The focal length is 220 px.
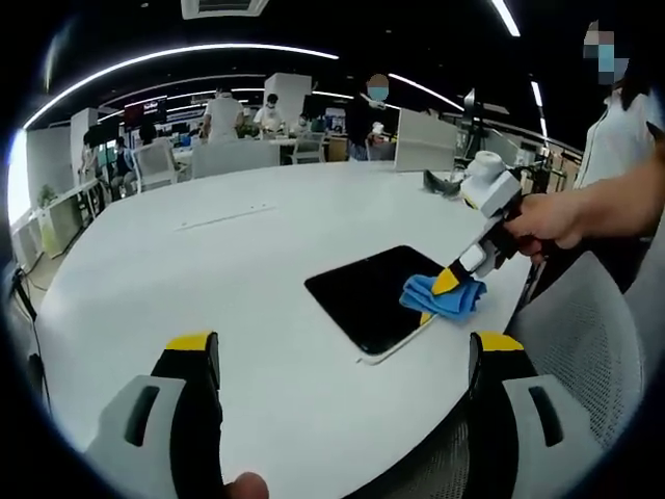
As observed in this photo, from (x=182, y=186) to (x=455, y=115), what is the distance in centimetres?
594.3

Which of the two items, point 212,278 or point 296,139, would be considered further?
point 296,139

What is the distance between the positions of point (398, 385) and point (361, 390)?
4.1 cm

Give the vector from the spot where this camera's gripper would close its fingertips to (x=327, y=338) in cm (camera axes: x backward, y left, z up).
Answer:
(-13.0, 1.3, -5.9)

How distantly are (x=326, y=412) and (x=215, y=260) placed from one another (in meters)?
0.339

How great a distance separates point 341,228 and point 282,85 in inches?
195.70

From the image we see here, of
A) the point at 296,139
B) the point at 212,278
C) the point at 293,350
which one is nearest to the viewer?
the point at 293,350

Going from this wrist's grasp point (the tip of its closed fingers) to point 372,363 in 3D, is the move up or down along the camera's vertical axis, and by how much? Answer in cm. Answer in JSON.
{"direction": "down", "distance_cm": 8.0}

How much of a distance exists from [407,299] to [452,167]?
1.624 meters

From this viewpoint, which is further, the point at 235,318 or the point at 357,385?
the point at 235,318

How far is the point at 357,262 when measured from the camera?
0.398m

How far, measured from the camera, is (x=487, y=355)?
73 mm

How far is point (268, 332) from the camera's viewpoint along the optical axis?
0.835 feet

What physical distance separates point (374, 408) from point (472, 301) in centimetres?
17.5

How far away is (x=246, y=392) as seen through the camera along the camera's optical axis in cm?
17.9

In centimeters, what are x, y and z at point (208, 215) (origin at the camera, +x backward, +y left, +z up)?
(-56.3, 39.1, 9.7)

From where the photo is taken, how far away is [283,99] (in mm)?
3926

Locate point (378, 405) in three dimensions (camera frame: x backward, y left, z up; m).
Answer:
(-0.178, -0.038, -0.158)

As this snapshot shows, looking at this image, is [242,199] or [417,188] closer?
[242,199]

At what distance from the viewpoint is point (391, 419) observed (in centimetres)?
16.4

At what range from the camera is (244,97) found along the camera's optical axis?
13.411ft

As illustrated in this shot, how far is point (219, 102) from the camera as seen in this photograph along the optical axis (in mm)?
1713

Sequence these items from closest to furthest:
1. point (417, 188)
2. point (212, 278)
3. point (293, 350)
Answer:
1. point (293, 350)
2. point (212, 278)
3. point (417, 188)

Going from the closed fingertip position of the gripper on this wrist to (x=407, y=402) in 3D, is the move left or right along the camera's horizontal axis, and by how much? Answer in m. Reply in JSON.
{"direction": "right", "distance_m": 0.072}

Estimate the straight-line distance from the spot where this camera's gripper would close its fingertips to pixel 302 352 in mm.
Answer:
136

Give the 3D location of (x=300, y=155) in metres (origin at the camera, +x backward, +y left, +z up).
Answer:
(-3.262, 0.637, 1.485)

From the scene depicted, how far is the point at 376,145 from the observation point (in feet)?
5.005
